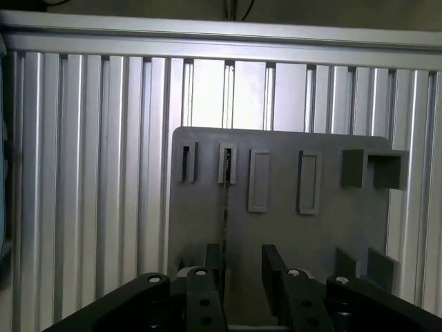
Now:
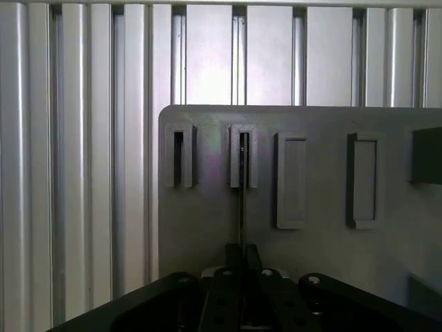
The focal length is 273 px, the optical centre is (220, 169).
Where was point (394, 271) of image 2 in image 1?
[327, 244]
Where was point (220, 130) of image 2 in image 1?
[213, 145]
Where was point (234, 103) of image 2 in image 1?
[224, 126]
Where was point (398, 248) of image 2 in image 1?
[330, 228]
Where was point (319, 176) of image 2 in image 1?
[278, 177]
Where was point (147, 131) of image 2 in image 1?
[164, 143]
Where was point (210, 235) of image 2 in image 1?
[204, 214]
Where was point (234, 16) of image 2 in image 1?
[226, 65]
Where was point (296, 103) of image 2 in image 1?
[266, 128]
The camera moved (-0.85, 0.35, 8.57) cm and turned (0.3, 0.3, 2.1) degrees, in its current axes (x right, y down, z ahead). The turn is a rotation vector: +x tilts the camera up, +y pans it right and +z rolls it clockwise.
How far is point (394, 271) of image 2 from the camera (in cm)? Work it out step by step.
Match in image 1: (327, 244)
Lens distortion: small
With the camera's turn undone = (327, 244) rotated by (-0.3, -0.3, -2.1) degrees = (328, 241)
Parallax in x = 328 - 394 = -66 px
Pixels from centre = 328 - 220 = 108 px
Depth = (focal length · move right - pixels from centre · move ahead) / parallax = (273 · (-0.85) - 108 · 8.57) / (-66) = (-232.05 - 925.56) / (-66) = -1157.61 / (-66) = 17.5 cm
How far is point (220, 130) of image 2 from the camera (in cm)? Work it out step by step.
Match in image 1: (213, 145)
Lens distortion: small
With the camera's turn undone = (213, 145) rotated by (-0.3, -0.3, -2.1) degrees = (211, 147)
Parallax in y = 147 - 130 = 17 px
Pixels from centre = 147 - 169 = -22 px
Depth = (focal length · move down - pixels from centre · move ahead) / parallax = (273 · 0.35 - (-22) · 8.57) / 17 = (95.55 - (-188.54)) / 17 = 284.09 / 17 = 16.7 cm
